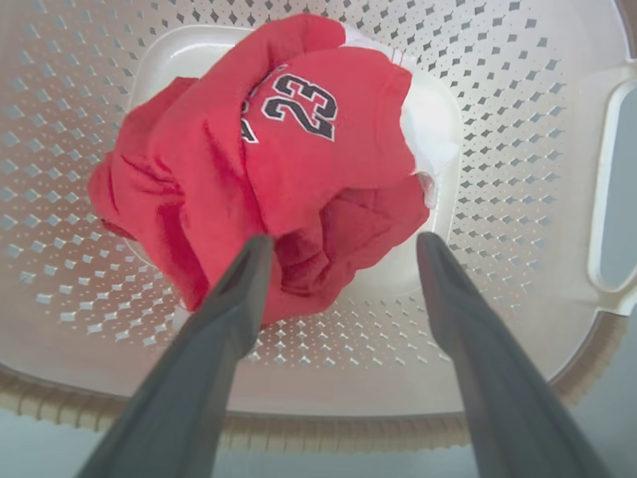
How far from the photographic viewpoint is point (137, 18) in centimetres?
22.7

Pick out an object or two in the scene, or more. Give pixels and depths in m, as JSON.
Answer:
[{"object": "clothes", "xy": [265, 165], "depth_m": 0.169}, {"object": "basket", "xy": [535, 113], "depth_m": 0.217}]

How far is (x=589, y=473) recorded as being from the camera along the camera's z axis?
48 mm

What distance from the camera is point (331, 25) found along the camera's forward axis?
0.713ft

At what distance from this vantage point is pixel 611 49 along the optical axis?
164 millimetres

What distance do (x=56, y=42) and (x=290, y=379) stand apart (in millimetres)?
199

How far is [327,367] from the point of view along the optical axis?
7.43 inches

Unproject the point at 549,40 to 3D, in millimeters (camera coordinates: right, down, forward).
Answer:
(130, -112, 189)

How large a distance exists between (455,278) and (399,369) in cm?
12.1

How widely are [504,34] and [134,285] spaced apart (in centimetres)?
26.1

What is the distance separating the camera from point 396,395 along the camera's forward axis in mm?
164

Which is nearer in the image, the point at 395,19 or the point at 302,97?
the point at 302,97

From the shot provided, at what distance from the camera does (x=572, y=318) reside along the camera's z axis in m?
0.172

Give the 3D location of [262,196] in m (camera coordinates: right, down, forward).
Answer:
(-0.025, -0.020, 0.173)

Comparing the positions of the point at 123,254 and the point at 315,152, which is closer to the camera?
the point at 315,152

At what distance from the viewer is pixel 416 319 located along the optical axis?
0.252m

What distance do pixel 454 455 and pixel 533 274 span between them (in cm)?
21.3
